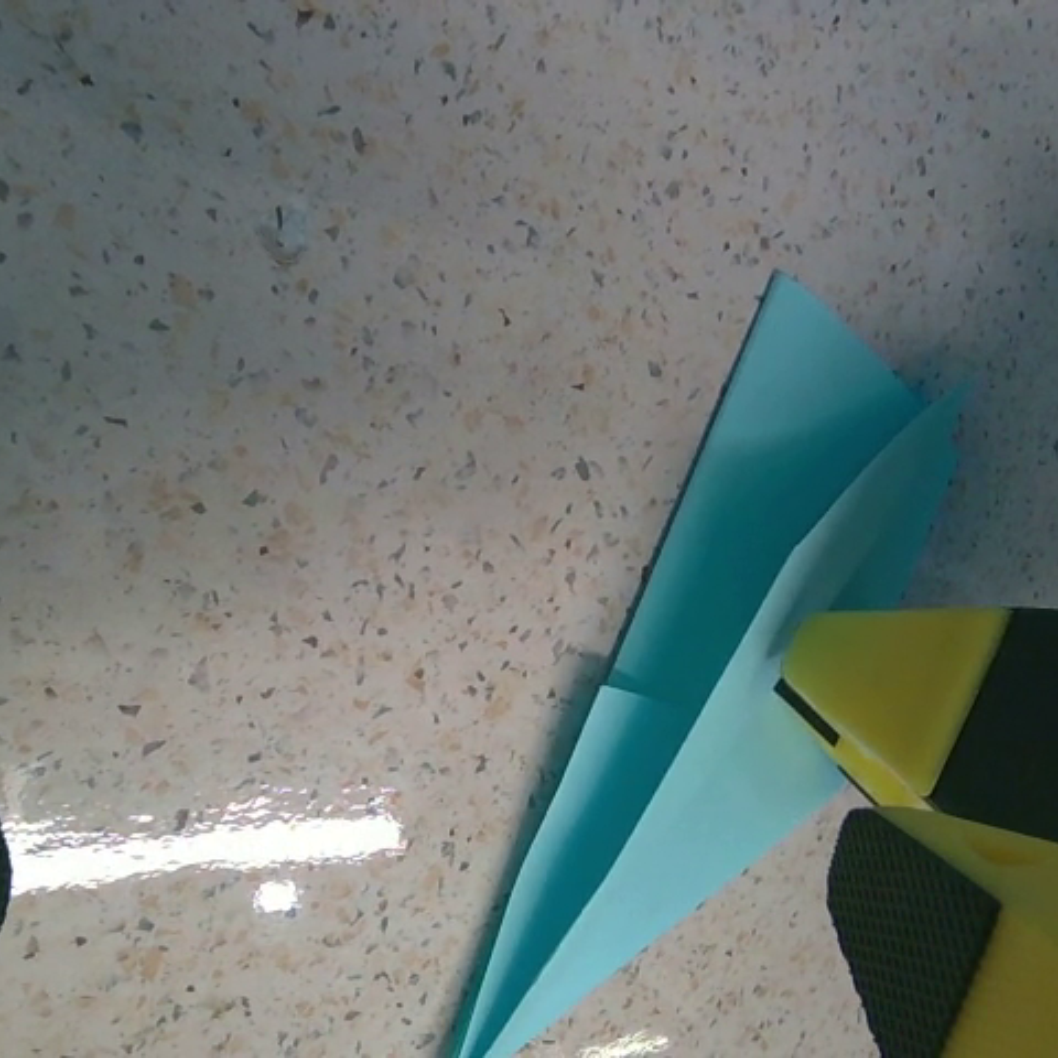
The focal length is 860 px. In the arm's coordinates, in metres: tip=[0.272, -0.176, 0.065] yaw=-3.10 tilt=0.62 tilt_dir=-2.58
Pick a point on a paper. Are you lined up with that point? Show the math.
Paper: at (818, 479)
Spot straight below the gripper: (238, 686)
Offset right in the image ~ 0.145 m
Offset up in the image ~ 0.026 m
Image right, in the arm's axes = (cos(yaw), sin(yaw)) = (cos(-3.10), sin(-3.10)) = (-0.999, -0.042)
Image up, in the arm's axes = (-sin(yaw), cos(yaw)) = (0.042, -0.999)
Move = offset right * image right + offset up * image up = 0.145 * (-0.999, -0.042) + 0.026 * (0.042, -0.999) = (-0.144, -0.032) m
Goal = tip + move = (0.272, -0.176) + (-0.144, -0.032) = (0.128, -0.208) m
Length of the move = sqrt((-0.144)**2 + (-0.032)**2) = 0.148 m
Lined up (within 0.02 m)? 0.148 >= 0.02, so no
